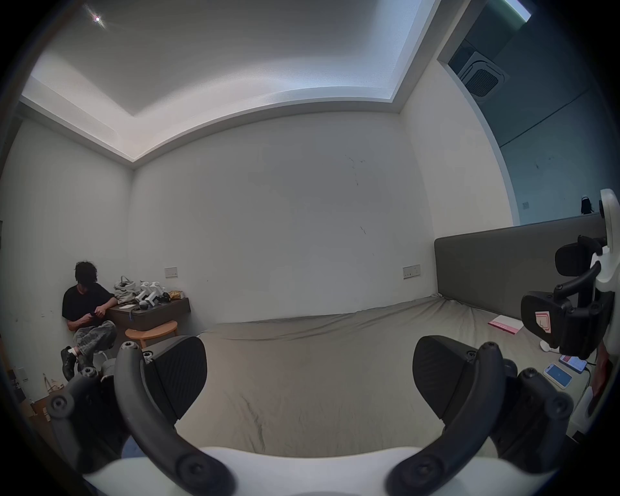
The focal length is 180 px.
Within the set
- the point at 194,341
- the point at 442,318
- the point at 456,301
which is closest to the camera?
the point at 194,341

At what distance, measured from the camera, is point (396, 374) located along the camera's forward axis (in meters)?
0.563

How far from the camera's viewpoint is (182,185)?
4.841ft

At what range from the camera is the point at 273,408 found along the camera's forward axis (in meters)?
0.468

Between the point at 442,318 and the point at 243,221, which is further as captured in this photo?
the point at 243,221

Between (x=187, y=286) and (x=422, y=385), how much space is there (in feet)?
6.068

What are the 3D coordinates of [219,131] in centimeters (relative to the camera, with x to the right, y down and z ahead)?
(-92.7, -120.0, 147.2)

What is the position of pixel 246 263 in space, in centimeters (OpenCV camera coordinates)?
(-52.1, 12.5, 143.7)

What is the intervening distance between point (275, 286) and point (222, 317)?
579mm

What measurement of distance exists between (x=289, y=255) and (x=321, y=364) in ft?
2.847

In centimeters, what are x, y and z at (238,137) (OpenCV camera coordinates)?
(-69.7, -108.5, 148.0)

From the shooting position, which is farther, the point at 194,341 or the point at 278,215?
the point at 278,215

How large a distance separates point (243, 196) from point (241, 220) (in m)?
0.206

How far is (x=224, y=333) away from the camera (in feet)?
3.903

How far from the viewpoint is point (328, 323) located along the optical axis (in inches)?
49.26

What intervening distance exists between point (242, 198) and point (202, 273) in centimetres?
75.0

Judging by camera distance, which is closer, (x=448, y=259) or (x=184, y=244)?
(x=448, y=259)

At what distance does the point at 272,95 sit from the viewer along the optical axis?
1383 millimetres

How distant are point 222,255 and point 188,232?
44.0cm

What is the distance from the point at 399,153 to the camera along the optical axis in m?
1.446

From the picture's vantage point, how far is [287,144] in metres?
1.467

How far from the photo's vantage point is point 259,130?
1477 mm

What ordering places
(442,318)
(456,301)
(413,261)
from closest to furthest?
(442,318) → (456,301) → (413,261)
